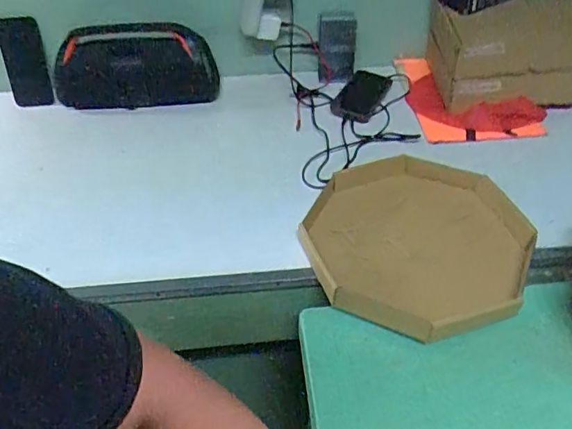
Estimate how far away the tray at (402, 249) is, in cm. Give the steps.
Endpoints: (298, 240), (537, 240)
Actual span ≈ 33.7 cm
Apparent span = 537 - 298 = 239 px
Focal length ≈ 520 px
Distance from the camera = focal length * actual span / apparent span = 520 * 33.7 / 239 = 73.3 cm
